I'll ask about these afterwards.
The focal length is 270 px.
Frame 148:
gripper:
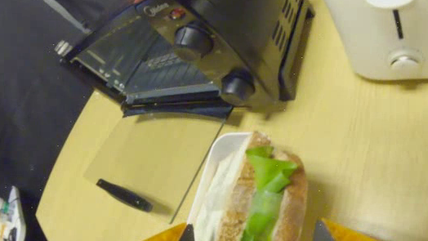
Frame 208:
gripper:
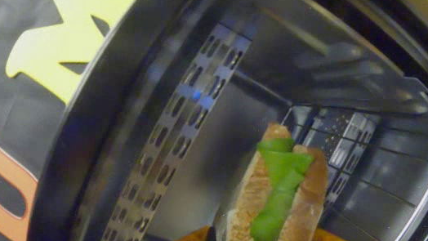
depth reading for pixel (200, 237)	11.5 centimetres
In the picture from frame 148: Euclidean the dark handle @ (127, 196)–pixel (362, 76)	29.9 centimetres
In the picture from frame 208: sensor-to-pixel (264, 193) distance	9.7 centimetres
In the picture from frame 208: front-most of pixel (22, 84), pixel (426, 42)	pixel (426, 42)
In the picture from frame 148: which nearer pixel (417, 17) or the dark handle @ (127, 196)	pixel (417, 17)
